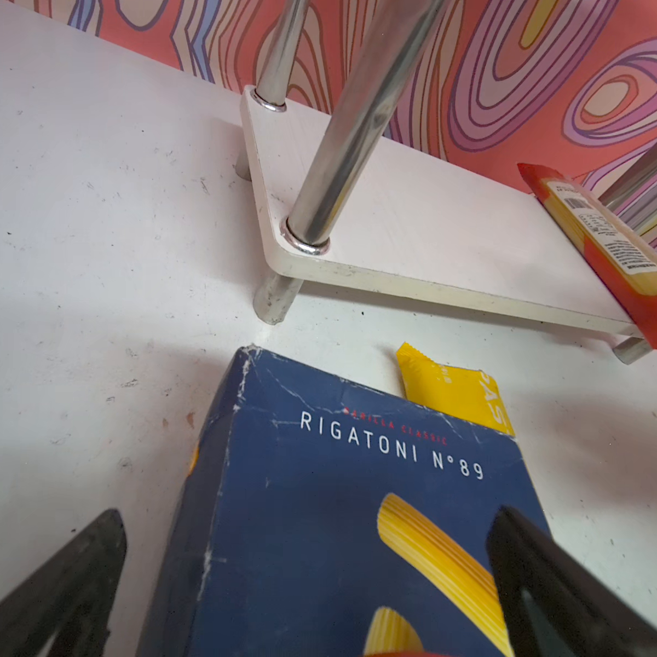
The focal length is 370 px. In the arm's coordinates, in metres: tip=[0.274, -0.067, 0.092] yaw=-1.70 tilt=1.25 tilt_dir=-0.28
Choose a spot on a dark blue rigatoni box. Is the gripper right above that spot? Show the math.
Dark blue rigatoni box: pixel (342, 484)
Where the gripper would land: (276, 551)
Offset right in the picture: about 0.023 m
Offset up in the picture: about 0.022 m
Picture right, in the arm's axes = (cos(yaw), sin(yaw)) = (cos(-1.70), sin(-1.70)) = (-0.129, -0.992)
Picture up, in the arm's axes = (-sin(yaw), cos(yaw)) = (0.992, -0.129)
Move = offset right * picture right + offset up * picture up = 0.023 * (-0.129, -0.992) + 0.022 * (0.992, -0.129) = (0.019, -0.026) m
Goal = tip + move = (0.274, -0.067) + (0.019, -0.026) = (0.293, -0.093) m
Distance to move = sqrt(0.019^2 + (-0.026)^2) = 0.032 m
Lined up (within 0.02 m)? 0.032 >= 0.02, so no
